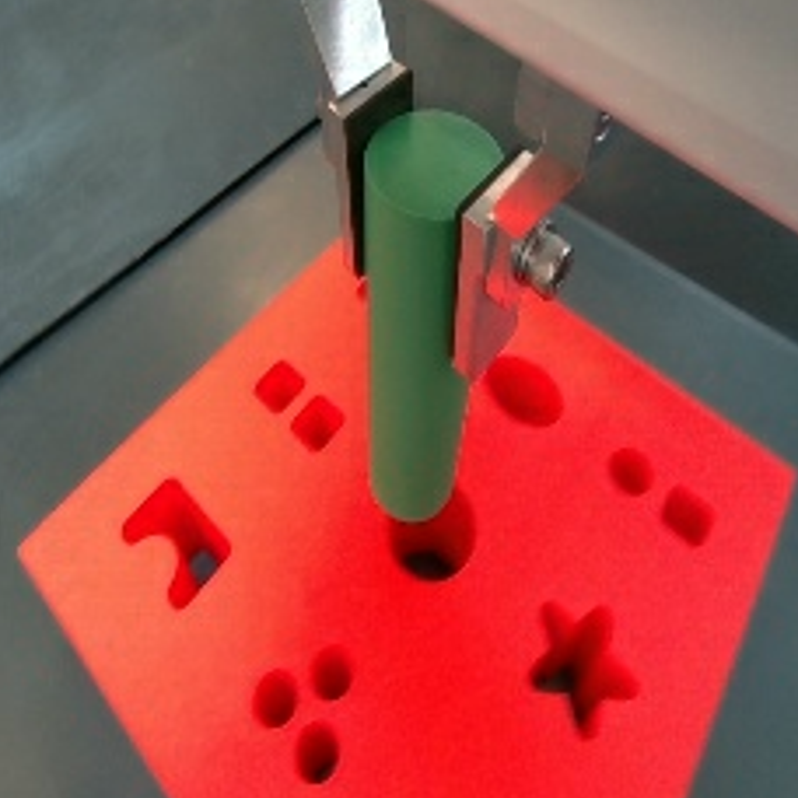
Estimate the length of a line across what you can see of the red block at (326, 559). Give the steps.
Real size ≈ 25.1 cm
Endpoints: (86, 479), (723, 692)
Apparent size = √((723 - 86)² + (692 - 479)²) = 672 px
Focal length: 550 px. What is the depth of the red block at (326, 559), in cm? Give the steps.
Distance = focal length · real size / apparent size = 550 · 25.1 / 672 = 20.5 cm
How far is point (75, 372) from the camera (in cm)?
31.8
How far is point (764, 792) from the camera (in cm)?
21.8
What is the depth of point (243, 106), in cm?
40.4
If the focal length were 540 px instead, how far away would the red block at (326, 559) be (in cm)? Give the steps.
Distance = focal length · real size / apparent size = 540 · 25.1 / 672 = 20.2 cm
